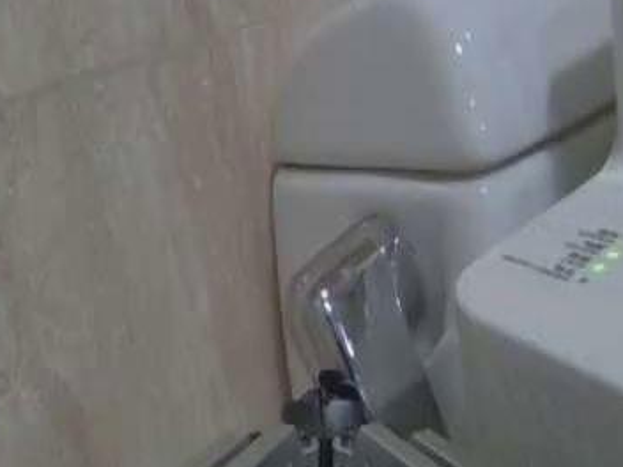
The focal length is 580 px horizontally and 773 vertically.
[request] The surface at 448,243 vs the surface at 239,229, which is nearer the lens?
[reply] the surface at 448,243
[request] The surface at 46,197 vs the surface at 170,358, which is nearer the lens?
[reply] the surface at 46,197
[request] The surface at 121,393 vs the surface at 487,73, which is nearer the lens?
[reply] the surface at 487,73
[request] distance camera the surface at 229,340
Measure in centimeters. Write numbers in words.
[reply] thirty-three centimetres
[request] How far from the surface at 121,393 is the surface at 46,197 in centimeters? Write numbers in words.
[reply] eight centimetres
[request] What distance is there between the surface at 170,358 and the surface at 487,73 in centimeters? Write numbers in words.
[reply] nineteen centimetres
